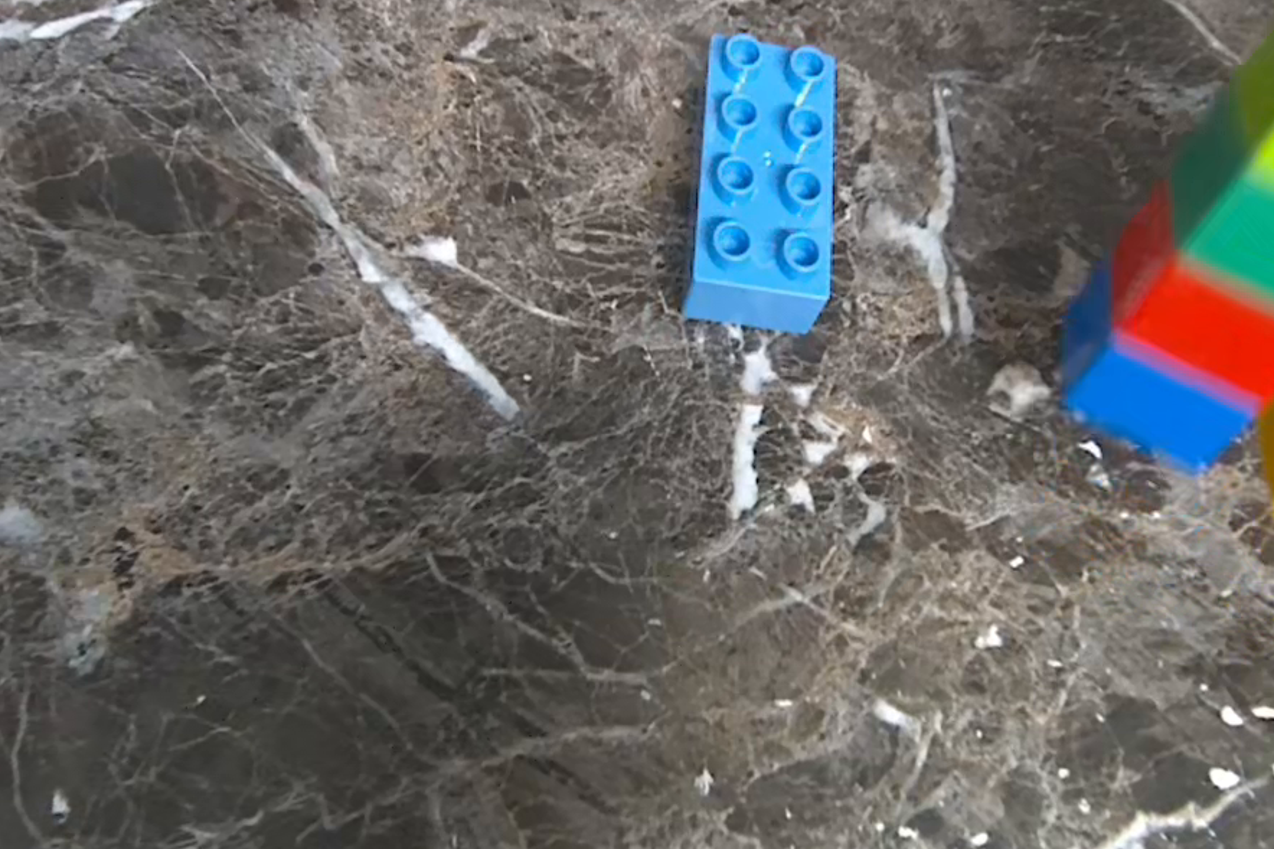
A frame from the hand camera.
Quick one: is the blue brick at (767,179) under 0.6in wide?
Nope
How much length does the blue brick at (767,179) have? (Unit: inches) Round it. Digits only.
3
